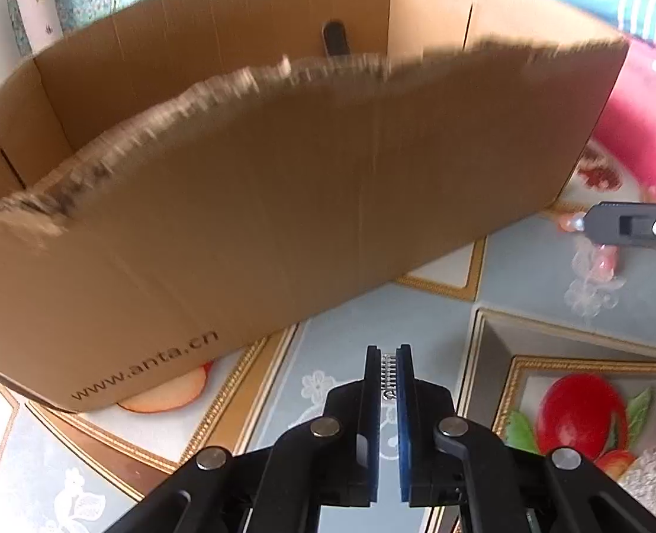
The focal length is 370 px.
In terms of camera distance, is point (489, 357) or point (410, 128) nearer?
point (410, 128)

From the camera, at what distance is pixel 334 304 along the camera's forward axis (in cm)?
16.0

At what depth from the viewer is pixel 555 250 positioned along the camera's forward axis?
0.554 ft

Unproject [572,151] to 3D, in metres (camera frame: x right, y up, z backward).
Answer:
(0.123, 0.061, -0.149)

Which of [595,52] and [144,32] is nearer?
[595,52]

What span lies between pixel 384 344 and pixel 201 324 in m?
0.075

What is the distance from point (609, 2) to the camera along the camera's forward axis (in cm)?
35.7

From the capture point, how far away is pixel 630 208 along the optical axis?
112mm

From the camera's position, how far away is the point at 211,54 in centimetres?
23.7

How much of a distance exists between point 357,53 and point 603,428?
327 mm

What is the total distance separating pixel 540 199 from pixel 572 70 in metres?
0.087

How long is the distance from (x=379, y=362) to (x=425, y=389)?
2.0cm

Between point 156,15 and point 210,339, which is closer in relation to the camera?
point 210,339

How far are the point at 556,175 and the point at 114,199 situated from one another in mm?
193

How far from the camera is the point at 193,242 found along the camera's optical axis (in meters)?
0.095

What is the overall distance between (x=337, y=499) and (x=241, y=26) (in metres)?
0.291

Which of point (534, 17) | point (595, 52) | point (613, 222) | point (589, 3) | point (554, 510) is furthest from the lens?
point (589, 3)

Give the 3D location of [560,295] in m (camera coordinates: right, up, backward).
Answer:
(0.114, -0.015, -0.153)

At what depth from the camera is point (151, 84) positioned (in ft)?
0.765

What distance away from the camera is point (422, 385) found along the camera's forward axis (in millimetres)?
92

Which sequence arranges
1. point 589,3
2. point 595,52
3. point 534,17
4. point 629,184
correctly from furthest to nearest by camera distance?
point 589,3 → point 629,184 → point 534,17 → point 595,52

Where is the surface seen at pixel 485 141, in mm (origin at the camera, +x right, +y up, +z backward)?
(54, 45, -115)

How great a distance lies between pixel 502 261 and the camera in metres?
0.169
